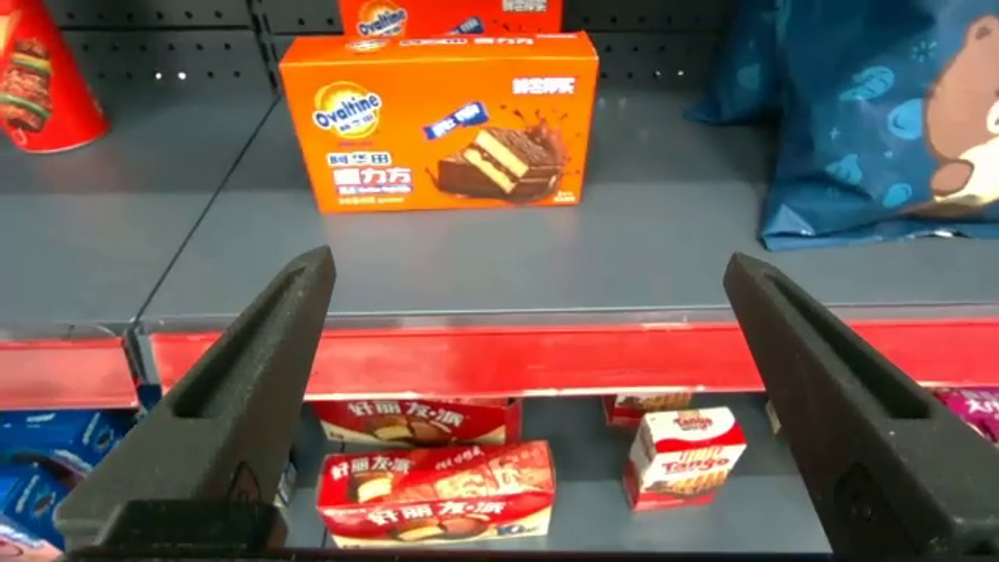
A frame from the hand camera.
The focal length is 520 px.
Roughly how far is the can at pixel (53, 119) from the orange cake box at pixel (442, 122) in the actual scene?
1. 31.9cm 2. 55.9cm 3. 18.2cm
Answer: 1
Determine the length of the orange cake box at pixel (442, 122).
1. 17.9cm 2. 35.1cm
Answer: 1
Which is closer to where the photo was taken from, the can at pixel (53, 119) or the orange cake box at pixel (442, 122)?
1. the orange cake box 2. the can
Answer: 1
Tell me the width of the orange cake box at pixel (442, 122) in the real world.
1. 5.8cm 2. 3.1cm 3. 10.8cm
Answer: 3
